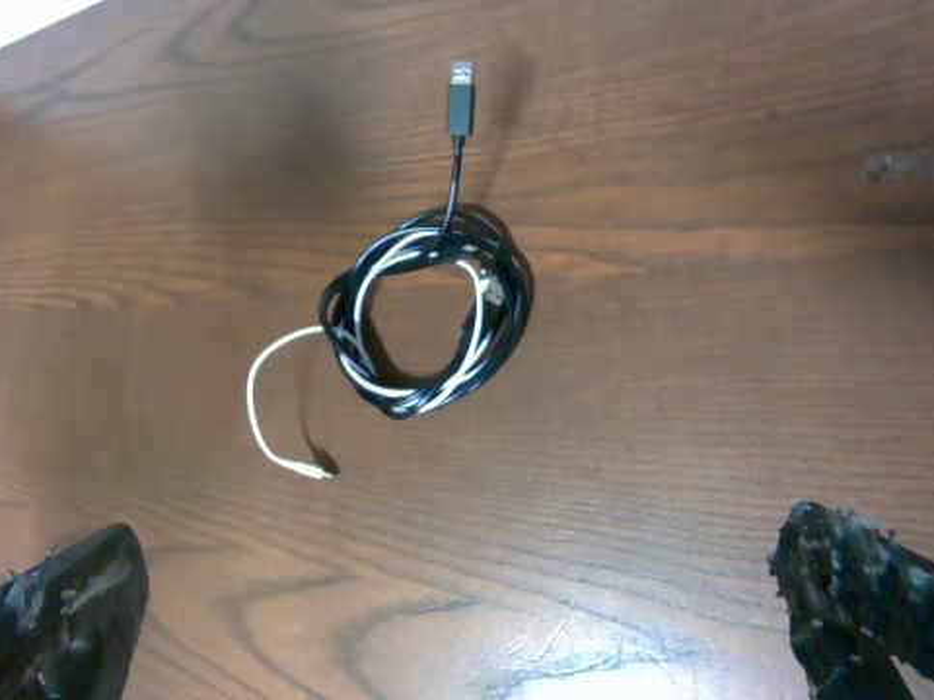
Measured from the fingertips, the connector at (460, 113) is 30.0cm away.
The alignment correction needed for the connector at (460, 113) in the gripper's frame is 0.7cm to the right and 4.4cm up.
